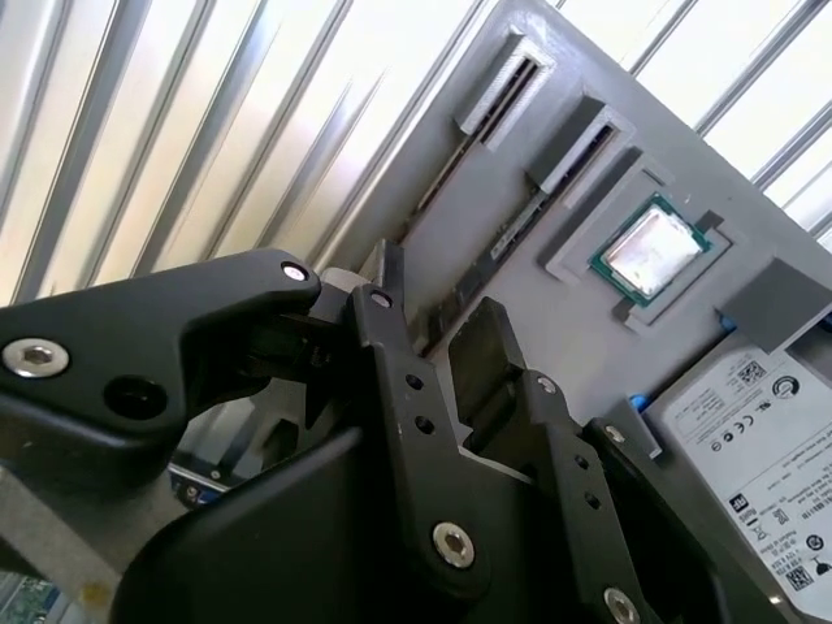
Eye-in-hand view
**What would you say the width of the square silver processor chip @ (657, 246) is? Answer in millimetres. Use a full sentence.**
The width of the square silver processor chip @ (657, 246) is 32 mm.

**Say the depth of the square silver processor chip @ (657, 246). Answer in millimetres. Use a full sentence.**
From the viewpoint of this photo, the square silver processor chip @ (657, 246) is 207 mm away.

